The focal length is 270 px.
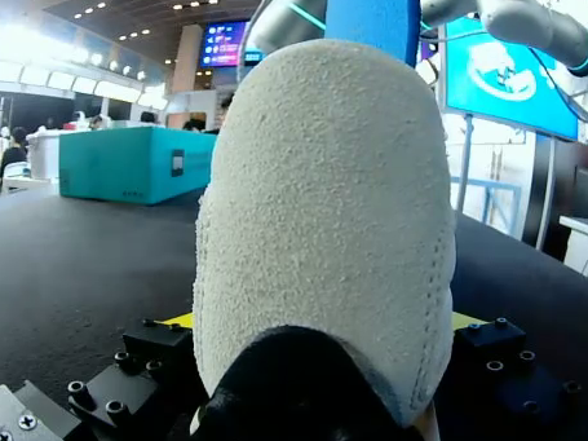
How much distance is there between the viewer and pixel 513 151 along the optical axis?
8.210 ft

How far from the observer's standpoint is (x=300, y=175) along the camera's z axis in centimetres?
5.5

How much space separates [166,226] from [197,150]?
0.329 meters

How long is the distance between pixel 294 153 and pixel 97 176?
556mm

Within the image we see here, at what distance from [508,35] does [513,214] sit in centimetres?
235.2

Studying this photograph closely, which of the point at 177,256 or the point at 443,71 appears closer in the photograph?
the point at 177,256

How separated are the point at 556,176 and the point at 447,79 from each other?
1.055 meters

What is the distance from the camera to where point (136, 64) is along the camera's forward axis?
17.602 ft

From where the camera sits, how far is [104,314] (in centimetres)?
14.5

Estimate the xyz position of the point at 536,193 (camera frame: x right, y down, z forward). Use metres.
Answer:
(1.688, -0.165, 1.349)

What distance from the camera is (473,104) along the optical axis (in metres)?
1.190

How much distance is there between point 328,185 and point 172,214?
0.407 meters

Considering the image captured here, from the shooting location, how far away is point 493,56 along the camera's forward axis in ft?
3.537

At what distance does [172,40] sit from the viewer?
18.518ft

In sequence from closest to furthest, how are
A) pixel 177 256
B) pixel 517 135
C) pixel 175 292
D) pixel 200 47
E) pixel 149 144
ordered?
1. pixel 175 292
2. pixel 177 256
3. pixel 149 144
4. pixel 517 135
5. pixel 200 47

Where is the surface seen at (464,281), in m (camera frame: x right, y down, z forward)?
(0.163, 0.062, 0.223)

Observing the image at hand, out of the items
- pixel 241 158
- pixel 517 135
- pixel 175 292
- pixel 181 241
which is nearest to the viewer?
pixel 241 158

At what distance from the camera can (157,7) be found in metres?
4.550

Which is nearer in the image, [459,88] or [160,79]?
[459,88]

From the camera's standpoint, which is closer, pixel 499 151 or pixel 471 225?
pixel 471 225

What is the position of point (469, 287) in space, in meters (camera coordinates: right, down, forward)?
(0.159, 0.065, 0.208)

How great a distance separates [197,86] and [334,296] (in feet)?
23.201

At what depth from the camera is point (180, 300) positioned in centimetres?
18.2
